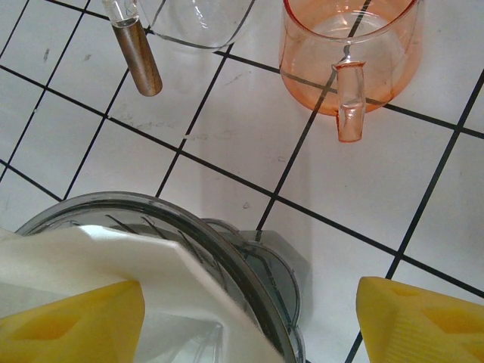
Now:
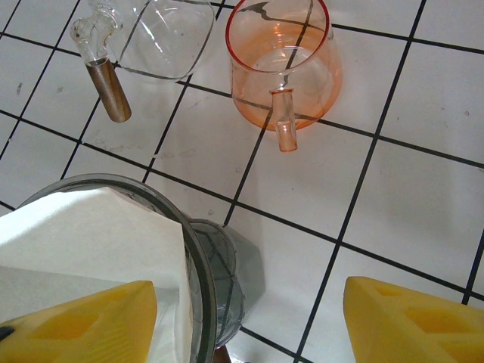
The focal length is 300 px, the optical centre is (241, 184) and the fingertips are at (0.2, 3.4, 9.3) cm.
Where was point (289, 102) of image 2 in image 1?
[360, 79]
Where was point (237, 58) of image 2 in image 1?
[295, 19]
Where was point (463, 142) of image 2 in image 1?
out of view
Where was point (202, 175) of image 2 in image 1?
[238, 162]
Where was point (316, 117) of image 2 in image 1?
[382, 101]
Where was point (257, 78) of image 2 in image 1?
[310, 49]
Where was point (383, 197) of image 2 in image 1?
[461, 204]
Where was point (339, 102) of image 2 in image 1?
[413, 83]
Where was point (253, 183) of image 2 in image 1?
[298, 175]
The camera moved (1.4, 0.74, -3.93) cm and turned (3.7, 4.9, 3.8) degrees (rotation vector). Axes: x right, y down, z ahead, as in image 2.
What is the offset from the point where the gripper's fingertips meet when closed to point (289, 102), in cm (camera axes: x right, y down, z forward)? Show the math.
In image 1: (360, 79)
Lens distortion: small
Without the rotation = (360, 79) rotated by (-3.7, -4.9, -3.8) degrees = (323, 96)
Shift in x = 323 - 289 = 34 px
Pixels from centre = 323 - 241 = 82 px
Depth = (focal length * move right - pixels from centre * move ahead) / shift = (300 * 1.4 - 82 * (-3.93)) / 34 = (420 - (-322.26)) / 34 = 742.26 / 34 = 21.8 cm
Right of the camera = (x - centre x) * depth / focal length = (289 - 241) * 21.8 / 300 = 3.5 cm
Down from the camera = (y - centre y) * depth / focal length = (102 - 184) * 21.8 / 300 = -6.0 cm
Offset = (right, down, depth) - fingertips = (3.5, -6.0, 21.8) - (0.2, 3.4, 9.3) = (3.3, -9.4, 12.5) cm
Would closing now pinch that exact spot? no
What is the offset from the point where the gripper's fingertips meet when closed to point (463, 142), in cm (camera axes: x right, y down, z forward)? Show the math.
In image 1: out of view, so can't triangulate
Depth: about 24.7 cm
Right of the camera: about 18.6 cm
Down from the camera: about -3.5 cm
Offset = (right, down, depth) - fingertips = (18.6, -3.5, 24.7) - (0.2, 3.4, 9.3) = (18.4, -6.9, 15.4) cm
Would closing now pinch that exact spot? no
